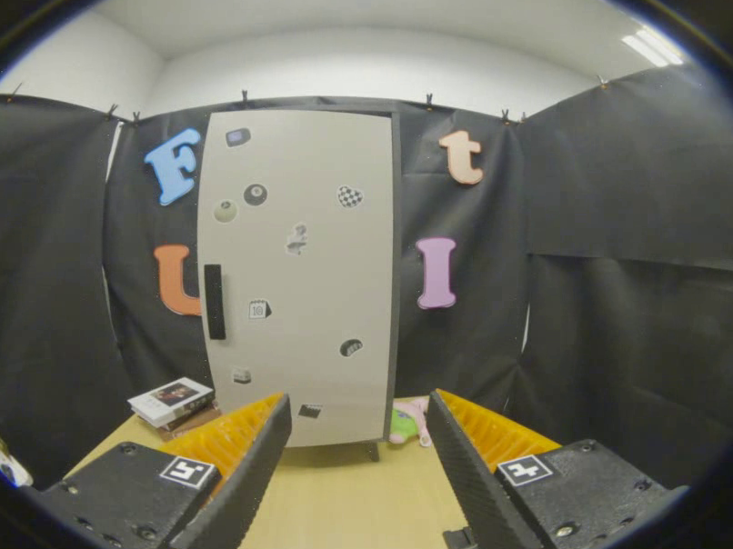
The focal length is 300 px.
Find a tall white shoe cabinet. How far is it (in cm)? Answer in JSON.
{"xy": [298, 270], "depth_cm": 55.8}
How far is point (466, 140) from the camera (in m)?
1.12
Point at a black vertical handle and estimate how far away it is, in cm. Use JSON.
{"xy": [214, 302], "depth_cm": 54.1}
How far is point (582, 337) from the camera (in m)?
0.87
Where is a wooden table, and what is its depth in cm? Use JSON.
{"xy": [342, 506], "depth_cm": 48.8}
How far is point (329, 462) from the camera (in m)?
0.68
